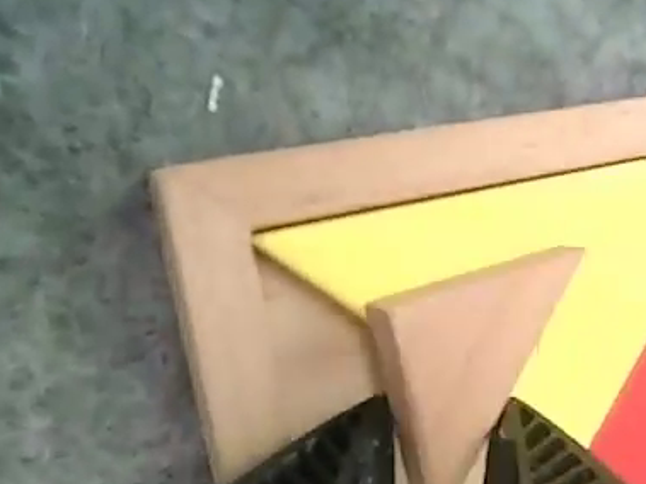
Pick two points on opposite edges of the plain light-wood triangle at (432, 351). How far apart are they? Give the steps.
Actual size ≈ 2.7 cm
Opposite edges: (366, 317), (509, 391)
Apparent size = √((509 - 366)² + (391 - 317)²) = 161 px
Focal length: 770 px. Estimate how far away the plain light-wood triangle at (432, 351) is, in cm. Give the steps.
Distance from the camera = focal length · actual size / apparent size = 770 · 2.7 / 161 = 12.9 cm
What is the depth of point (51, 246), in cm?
10.4
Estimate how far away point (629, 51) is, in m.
0.149
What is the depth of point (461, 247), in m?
0.125
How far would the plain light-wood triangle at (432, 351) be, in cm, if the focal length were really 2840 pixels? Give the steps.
Distance from the camera = focal length · actual size / apparent size = 2840 · 2.7 / 161 = 47.6 cm
